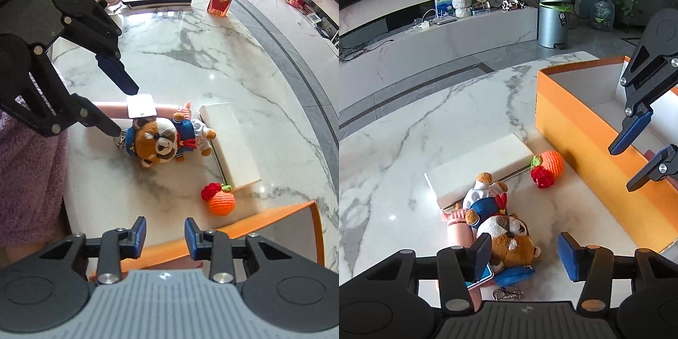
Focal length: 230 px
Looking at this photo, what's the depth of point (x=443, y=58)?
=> The distance from the camera to point (x=443, y=58) comes out to 1497mm.
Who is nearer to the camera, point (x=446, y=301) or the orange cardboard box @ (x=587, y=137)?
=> In this photo, of point (x=446, y=301) and the orange cardboard box @ (x=587, y=137), the one closer to the camera is point (x=446, y=301).
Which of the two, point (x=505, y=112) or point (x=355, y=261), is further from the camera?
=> Between point (x=505, y=112) and point (x=355, y=261), the greater distance from the camera belongs to point (x=505, y=112).
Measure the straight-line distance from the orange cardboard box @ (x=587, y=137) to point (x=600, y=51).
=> Point (x=600, y=51) lies at a distance from the orange cardboard box @ (x=587, y=137) of about 1754mm.
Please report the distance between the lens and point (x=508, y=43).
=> The camera is separated from point (x=508, y=43) by 1677mm.
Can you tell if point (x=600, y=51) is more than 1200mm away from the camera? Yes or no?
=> Yes
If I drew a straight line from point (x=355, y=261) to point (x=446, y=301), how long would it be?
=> The real-world distance between point (x=355, y=261) and point (x=446, y=301) is approximately 295mm.
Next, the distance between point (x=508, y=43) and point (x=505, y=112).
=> distance from point (x=508, y=43) to point (x=505, y=112) is roughly 1536mm
